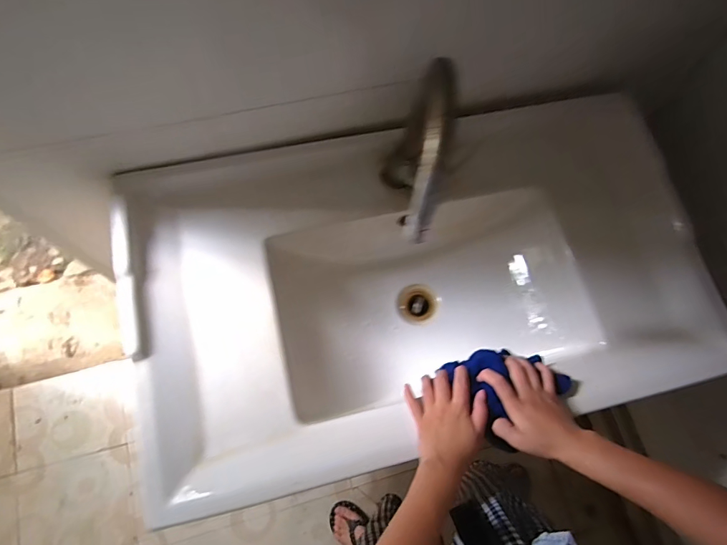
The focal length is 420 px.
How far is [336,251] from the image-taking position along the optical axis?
26.80 inches

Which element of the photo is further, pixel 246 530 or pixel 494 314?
pixel 246 530

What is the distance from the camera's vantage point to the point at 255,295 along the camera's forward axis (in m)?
0.605

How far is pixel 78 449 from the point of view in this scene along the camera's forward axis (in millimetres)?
1258

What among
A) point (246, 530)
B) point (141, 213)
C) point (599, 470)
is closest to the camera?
point (599, 470)

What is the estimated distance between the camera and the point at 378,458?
526 mm

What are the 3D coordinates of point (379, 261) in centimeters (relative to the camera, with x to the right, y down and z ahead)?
(3.0, -1.7, 71.3)

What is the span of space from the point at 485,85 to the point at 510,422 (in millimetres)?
723

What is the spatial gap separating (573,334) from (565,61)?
49.0 centimetres

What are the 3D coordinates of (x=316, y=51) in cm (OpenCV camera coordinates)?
(-6.9, -33.8, 69.2)

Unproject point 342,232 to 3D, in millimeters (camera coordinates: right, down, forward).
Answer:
(-31, -61, 680)

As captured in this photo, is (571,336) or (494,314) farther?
(494,314)

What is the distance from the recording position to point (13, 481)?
1.201 meters

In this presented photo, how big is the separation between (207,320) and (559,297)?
514mm

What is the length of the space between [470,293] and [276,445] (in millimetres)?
396

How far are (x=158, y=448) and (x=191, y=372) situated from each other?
96 mm

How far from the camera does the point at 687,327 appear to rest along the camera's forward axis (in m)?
0.561

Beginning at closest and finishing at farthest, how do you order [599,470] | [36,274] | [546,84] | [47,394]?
[599,470] < [546,84] < [47,394] < [36,274]

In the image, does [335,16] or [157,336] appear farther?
[335,16]

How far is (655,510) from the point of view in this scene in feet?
1.199

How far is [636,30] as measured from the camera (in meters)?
0.622

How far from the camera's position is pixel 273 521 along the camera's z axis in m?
1.149

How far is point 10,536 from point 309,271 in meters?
1.222
